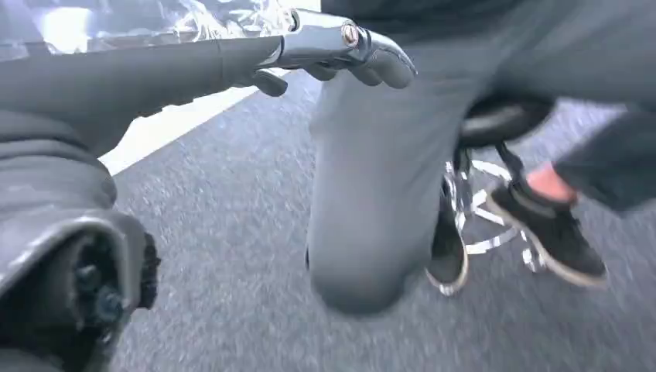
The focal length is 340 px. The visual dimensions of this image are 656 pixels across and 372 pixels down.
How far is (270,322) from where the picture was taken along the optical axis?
86.9 cm

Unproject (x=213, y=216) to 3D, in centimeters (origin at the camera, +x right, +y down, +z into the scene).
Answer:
(-45.1, 11.6, 133.1)

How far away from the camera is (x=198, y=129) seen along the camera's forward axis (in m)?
1.817

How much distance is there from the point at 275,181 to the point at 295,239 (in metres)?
0.369

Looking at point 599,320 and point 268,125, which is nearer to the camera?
point 599,320

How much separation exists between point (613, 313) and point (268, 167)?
3.974 ft

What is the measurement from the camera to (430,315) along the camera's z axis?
2.469ft

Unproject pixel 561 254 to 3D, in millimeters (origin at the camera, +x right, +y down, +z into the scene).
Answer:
(449, 129, 638)

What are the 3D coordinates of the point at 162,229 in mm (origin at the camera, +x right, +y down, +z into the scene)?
(-667, 173, 1361)

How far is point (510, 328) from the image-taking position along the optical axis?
680 millimetres

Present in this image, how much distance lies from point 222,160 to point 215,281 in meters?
0.743

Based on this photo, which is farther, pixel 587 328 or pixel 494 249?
pixel 494 249

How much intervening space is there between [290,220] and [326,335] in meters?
0.462

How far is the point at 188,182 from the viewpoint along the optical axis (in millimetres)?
1562

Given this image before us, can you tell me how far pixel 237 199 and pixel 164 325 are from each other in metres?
0.545

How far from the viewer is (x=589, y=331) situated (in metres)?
0.633

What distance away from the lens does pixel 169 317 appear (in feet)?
3.224

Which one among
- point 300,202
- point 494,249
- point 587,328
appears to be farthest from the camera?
point 300,202

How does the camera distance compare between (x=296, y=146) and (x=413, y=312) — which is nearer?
(x=413, y=312)

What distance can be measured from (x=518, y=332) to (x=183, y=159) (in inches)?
62.32

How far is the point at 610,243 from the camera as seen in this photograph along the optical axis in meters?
0.751

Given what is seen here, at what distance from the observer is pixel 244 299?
95.4 centimetres

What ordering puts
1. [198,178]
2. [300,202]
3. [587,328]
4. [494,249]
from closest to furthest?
[587,328], [494,249], [300,202], [198,178]
